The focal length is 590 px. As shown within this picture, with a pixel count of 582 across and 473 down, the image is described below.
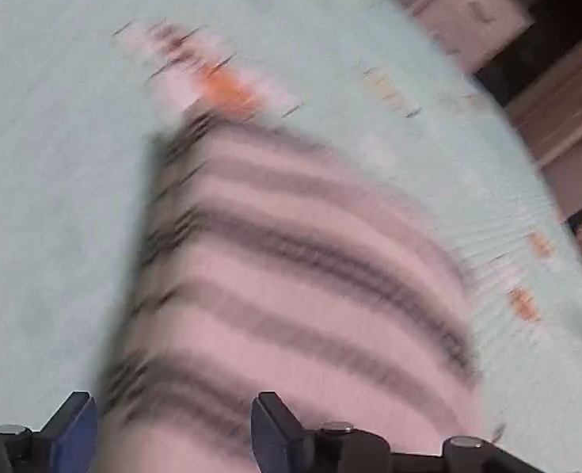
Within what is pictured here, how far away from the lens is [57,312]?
0.740ft

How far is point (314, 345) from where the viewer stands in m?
0.255

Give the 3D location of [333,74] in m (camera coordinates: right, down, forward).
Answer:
(0.057, -0.198, 0.709)

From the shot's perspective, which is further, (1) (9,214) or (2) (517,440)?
(2) (517,440)

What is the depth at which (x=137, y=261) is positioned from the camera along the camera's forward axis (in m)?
0.278

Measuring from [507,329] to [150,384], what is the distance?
1.710ft

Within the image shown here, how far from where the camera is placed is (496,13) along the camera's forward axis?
2499 millimetres

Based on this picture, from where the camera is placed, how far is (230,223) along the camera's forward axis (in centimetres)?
27.8

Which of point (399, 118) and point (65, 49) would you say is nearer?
point (65, 49)

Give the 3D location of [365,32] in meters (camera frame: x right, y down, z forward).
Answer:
(0.143, -0.363, 1.011)

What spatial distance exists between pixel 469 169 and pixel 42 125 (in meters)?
0.803

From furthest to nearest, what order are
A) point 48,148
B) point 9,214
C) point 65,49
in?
point 65,49 → point 48,148 → point 9,214

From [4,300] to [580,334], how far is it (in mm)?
964

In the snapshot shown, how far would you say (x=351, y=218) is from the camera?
320mm

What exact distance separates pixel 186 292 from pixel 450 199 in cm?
58.0

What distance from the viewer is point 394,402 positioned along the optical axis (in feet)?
0.876

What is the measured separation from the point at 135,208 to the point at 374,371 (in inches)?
5.75

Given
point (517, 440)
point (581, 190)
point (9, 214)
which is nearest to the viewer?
point (9, 214)

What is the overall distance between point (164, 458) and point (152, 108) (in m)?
0.249

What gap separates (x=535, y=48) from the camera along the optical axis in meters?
3.853

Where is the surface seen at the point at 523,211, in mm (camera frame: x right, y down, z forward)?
(470, -53, 1119)

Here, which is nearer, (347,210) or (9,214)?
(9,214)

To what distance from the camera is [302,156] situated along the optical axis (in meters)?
0.345
